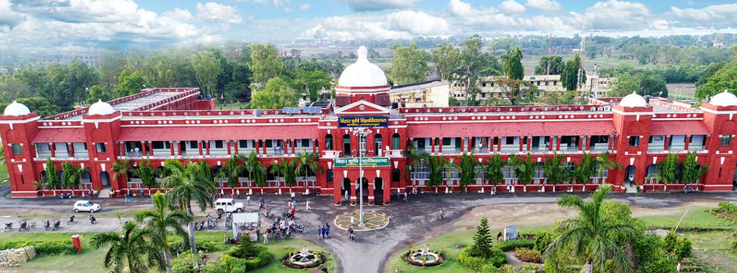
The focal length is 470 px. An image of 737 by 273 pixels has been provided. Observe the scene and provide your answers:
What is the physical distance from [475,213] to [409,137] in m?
9.59

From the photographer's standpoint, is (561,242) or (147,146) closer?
(561,242)

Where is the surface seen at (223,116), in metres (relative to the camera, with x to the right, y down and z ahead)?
(-14.97, -2.08, 48.48)

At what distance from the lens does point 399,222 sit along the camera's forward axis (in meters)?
39.4

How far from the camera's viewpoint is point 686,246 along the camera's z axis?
29.4 meters

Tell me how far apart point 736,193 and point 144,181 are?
57396mm

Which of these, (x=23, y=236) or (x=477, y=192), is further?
(x=477, y=192)

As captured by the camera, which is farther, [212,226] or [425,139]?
[425,139]

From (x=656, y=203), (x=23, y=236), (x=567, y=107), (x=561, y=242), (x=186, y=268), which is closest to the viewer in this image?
(x=561, y=242)

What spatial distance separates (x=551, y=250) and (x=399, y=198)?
23.0 m

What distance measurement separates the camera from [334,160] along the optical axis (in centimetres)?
4342

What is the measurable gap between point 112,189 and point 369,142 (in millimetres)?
25921

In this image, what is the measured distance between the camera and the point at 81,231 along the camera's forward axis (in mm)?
37405

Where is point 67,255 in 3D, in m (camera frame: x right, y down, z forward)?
(-21.42, 8.47, 32.95)

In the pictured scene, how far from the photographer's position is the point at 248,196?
152 ft

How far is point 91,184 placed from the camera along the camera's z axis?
46.8 m

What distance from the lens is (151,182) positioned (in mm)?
46114

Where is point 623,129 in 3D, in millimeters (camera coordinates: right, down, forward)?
(23948, -639, 45466)

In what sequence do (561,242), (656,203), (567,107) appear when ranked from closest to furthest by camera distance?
(561,242), (656,203), (567,107)

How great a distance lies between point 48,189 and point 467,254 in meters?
41.6

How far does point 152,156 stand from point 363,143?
69.1 feet

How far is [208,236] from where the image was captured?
3589cm

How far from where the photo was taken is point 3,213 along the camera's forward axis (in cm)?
4184
